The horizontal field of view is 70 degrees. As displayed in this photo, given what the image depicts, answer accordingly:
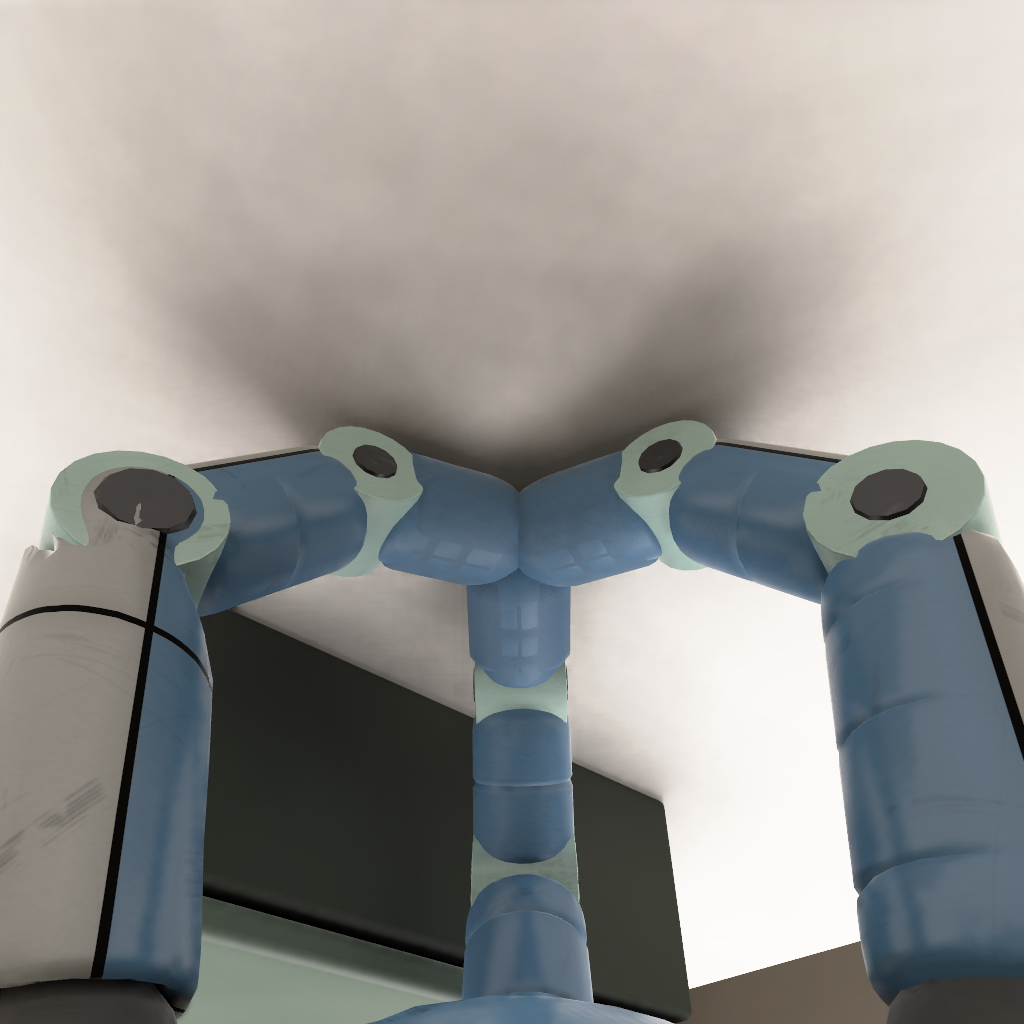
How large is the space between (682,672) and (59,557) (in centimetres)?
12.2

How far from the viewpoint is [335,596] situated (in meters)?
0.142

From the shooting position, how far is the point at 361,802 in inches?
5.43

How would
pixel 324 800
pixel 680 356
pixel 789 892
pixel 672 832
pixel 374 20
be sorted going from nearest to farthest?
pixel 374 20 → pixel 680 356 → pixel 324 800 → pixel 672 832 → pixel 789 892

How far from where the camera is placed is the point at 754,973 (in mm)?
1745

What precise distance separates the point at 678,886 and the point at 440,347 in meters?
0.206

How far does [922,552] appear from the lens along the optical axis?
0.069 metres

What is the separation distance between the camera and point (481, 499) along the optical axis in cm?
11.0

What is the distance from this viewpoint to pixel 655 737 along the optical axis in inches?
6.87

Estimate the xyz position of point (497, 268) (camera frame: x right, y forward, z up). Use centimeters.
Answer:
(-0.2, 9.6, 3.2)

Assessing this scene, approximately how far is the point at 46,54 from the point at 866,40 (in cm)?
9.0

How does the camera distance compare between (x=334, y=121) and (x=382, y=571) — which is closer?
(x=334, y=121)

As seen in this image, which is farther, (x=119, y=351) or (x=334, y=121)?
(x=119, y=351)

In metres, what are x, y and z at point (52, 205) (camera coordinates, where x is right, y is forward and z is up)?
(-0.058, 0.092, 0.039)

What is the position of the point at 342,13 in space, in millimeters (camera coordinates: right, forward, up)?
(-18, 78, 54)

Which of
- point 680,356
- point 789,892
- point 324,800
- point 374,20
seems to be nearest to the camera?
point 374,20

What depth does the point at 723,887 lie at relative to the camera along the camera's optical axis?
0.235m

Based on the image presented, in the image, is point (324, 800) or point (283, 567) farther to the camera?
point (324, 800)

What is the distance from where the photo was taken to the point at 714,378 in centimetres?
10.7

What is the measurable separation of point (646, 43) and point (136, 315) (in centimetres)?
7.5

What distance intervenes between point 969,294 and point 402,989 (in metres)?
0.139

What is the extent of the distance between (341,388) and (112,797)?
0.225ft

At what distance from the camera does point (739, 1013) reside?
1727mm
